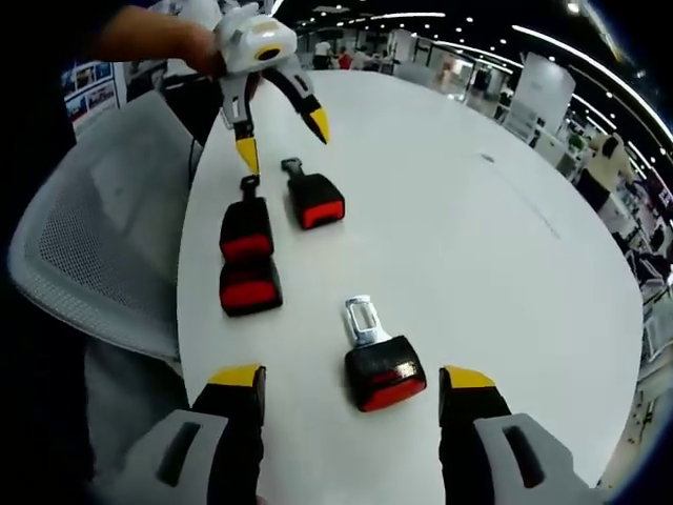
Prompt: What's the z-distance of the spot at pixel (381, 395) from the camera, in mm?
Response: about 128 millimetres

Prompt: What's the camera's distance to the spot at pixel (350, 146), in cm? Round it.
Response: about 36 centimetres

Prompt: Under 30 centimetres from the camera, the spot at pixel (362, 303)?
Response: yes

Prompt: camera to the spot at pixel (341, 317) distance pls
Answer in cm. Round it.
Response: about 19 centimetres

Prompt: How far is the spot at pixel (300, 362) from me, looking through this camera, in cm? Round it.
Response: about 16 centimetres

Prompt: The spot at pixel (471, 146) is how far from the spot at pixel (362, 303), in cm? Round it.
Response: about 51 centimetres

